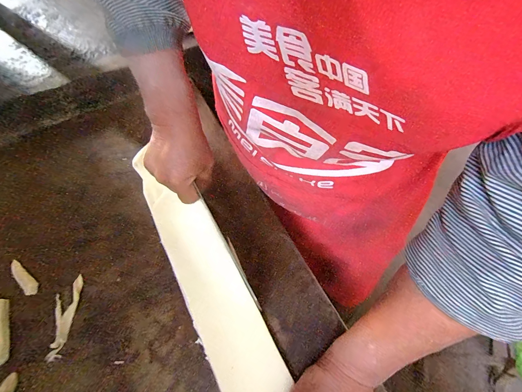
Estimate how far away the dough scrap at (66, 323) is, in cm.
33.9
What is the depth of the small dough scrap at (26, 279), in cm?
36.6
